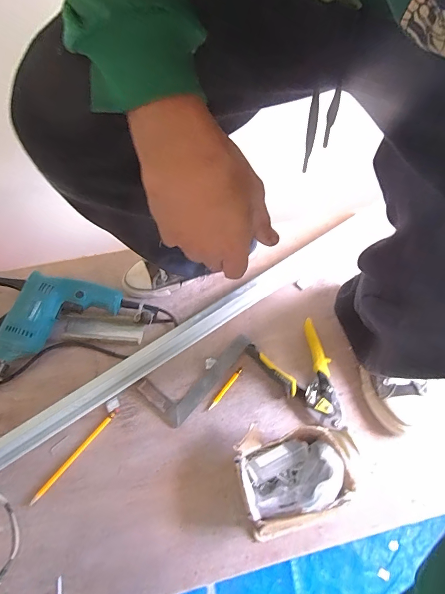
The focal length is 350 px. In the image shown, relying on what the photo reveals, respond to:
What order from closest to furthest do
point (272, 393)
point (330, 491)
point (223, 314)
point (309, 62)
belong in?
point (309, 62) → point (330, 491) → point (272, 393) → point (223, 314)

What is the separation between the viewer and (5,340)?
59.1 cm

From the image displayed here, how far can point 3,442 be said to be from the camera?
51.9cm

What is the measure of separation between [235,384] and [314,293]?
0.26 meters

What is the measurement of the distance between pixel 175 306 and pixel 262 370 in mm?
212

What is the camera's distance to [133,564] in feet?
1.55

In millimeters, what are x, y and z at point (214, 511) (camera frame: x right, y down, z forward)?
(-12, 312, 510)

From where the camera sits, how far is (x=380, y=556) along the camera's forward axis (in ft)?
3.33

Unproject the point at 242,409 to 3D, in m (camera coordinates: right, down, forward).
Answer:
(0.034, 0.188, 0.590)

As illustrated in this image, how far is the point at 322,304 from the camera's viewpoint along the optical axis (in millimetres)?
712

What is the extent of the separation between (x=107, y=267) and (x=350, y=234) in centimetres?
52.8

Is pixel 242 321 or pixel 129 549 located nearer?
pixel 129 549

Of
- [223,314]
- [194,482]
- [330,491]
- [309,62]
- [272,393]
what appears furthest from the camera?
[223,314]

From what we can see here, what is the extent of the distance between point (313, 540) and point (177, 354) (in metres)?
0.34

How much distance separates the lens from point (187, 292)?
714 mm

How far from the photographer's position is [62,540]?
0.49 m

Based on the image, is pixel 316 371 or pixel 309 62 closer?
pixel 309 62

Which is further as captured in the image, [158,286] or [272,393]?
[158,286]

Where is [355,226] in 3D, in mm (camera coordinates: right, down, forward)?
(292, -155, 768)

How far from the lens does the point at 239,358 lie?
62.9 cm

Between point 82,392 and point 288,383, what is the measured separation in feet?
1.10

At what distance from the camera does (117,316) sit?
0.67 metres

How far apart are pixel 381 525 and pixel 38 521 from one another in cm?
49.1
